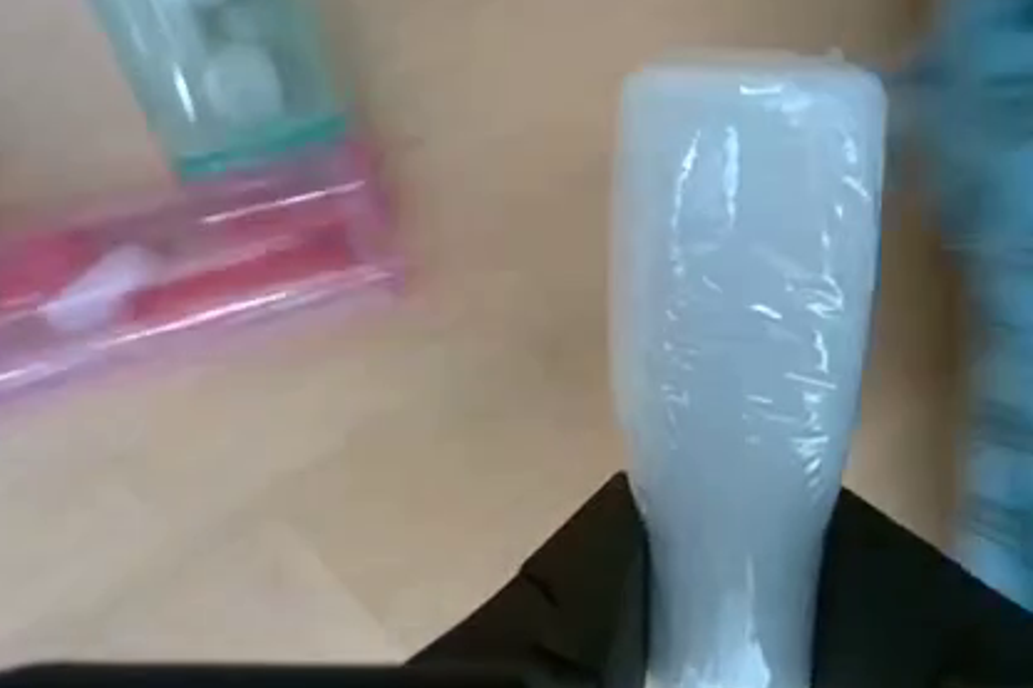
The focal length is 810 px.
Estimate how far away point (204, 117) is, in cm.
11.8
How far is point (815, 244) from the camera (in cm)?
7.5
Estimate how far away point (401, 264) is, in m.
0.139
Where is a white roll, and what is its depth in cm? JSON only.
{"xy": [746, 386], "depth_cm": 7.9}
